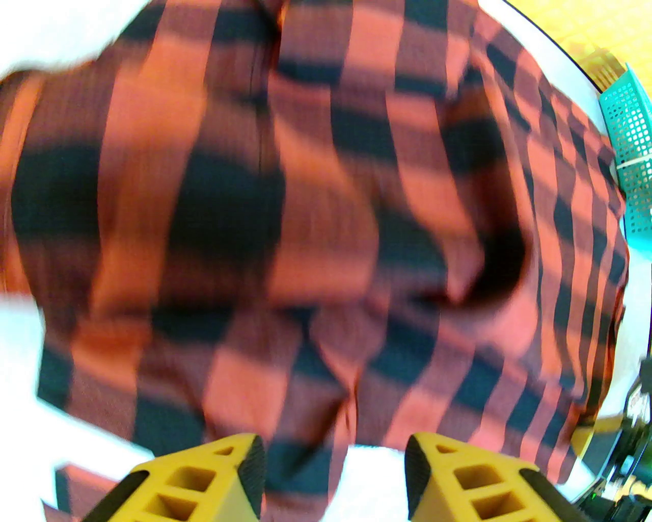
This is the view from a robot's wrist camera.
Of point (590,424) and point (231,253), is the latter farther from the camera?
Answer: No
Checking: how far is point (432,316) from my camera right now? Reply in plain English.
Answer: Point (432,316) lies at roughly 19.5 centimeters from the camera.
Distance of point (76,134) from camera < 30 centimeters?
Answer: Yes
